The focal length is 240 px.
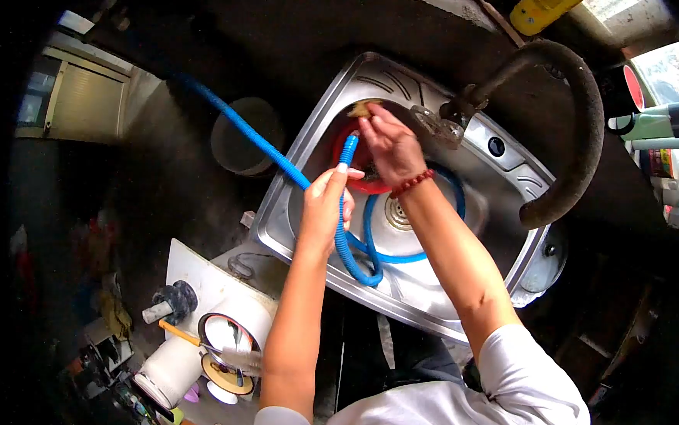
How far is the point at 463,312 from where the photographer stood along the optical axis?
290mm

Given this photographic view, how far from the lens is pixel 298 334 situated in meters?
0.281

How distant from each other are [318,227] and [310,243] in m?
0.023

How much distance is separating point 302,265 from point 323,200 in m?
0.087

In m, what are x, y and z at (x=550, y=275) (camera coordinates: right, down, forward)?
(0.813, 0.253, 0.626)

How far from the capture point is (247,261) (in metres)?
0.788

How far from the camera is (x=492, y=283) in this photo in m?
0.269

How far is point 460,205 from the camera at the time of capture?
549 mm

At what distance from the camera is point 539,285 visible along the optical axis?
64.7 centimetres

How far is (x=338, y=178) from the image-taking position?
1.035 ft

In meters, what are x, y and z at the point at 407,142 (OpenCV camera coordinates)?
(0.093, -0.097, 0.308)

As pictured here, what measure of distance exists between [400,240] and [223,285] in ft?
1.648

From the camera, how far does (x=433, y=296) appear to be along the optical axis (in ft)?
1.750

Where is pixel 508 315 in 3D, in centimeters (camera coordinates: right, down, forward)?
(22.0, 14.0, 23.2)

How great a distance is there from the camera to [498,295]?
258 mm
